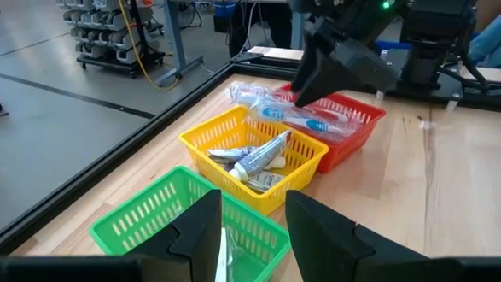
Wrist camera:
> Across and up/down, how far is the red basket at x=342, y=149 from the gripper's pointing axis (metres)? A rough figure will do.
To center the red basket at x=342, y=149 on the tool axis, the gripper moves 0.13 m right and 0.05 m down.
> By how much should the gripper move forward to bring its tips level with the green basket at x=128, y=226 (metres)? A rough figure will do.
Looks like 0.14 m.
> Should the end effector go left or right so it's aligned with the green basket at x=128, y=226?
Left, as far as I can tell.
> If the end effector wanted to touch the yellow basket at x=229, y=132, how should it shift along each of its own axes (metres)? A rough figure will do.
Go 0.01 m left, 0.05 m down and 0.29 m forward.
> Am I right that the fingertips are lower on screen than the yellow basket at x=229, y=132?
Yep.
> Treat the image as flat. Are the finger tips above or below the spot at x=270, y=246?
The finger tips appear above the spot at x=270, y=246 in the image.
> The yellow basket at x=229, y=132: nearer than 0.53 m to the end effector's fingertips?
yep
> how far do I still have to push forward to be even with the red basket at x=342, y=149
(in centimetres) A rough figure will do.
Looks like 22 cm.
